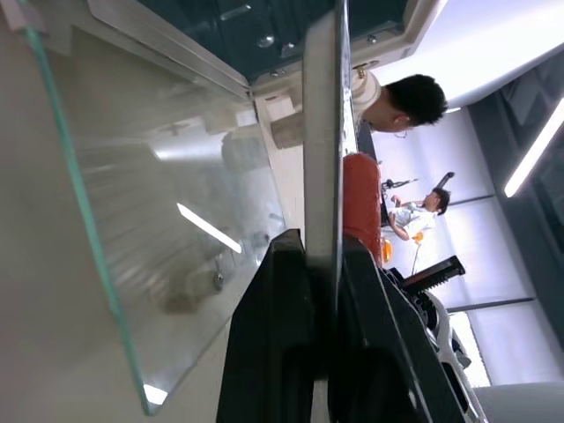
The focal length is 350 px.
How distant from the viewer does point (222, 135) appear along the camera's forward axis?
0.860ft

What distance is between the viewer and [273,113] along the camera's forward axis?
1.296 ft

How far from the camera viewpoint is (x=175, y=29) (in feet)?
0.723

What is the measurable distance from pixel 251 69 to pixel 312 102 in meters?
0.281

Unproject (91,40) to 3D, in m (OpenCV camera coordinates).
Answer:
(-0.083, -0.075, 0.149)

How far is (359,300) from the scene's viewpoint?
6.1 cm

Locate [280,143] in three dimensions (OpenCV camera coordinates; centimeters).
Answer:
(-0.1, -8.1, 40.9)

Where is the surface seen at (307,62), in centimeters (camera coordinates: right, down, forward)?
(0.5, -2.6, 6.1)

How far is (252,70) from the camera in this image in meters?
0.318

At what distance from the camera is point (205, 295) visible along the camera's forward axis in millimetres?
203

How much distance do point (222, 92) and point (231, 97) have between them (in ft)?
0.050

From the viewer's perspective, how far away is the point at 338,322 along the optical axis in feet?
0.207

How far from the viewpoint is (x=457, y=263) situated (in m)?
0.250

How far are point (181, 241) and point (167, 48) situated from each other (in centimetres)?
11.6

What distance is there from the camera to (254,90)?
338 millimetres

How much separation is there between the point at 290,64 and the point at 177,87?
0.144 meters

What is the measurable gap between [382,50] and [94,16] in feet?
0.800

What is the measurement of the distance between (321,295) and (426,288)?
0.728ft
